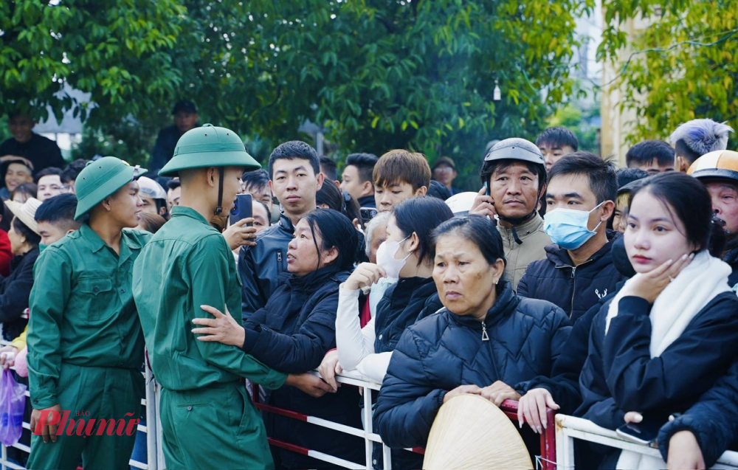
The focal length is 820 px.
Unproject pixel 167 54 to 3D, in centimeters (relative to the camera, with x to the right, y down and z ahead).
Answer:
(-258, -231, 1047)

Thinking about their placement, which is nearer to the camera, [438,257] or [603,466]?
[603,466]

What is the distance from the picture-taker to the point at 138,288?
12.6 ft

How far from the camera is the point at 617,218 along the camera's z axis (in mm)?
4836

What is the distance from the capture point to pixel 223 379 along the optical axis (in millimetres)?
3627

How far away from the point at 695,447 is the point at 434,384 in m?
1.02

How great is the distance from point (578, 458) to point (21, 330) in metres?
4.19

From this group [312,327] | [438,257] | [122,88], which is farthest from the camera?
[122,88]

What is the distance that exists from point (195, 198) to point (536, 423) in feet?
6.17

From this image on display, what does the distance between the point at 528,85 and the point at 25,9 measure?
616 cm

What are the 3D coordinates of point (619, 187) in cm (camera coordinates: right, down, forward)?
(155, -30, 505)

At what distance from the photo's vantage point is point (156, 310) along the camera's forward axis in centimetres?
369

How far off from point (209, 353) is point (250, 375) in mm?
213

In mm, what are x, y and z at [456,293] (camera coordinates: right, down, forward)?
(334, 223, 3125)

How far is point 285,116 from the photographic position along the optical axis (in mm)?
11406

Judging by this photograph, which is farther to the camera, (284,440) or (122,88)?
(122,88)

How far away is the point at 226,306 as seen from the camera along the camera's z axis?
3686 mm

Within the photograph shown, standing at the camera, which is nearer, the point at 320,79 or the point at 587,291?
the point at 587,291

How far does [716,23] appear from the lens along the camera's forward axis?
848cm

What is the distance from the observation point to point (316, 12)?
390 inches

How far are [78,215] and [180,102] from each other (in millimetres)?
6058

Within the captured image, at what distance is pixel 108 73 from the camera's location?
30.9ft

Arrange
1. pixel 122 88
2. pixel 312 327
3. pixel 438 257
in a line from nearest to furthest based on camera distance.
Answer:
1. pixel 438 257
2. pixel 312 327
3. pixel 122 88
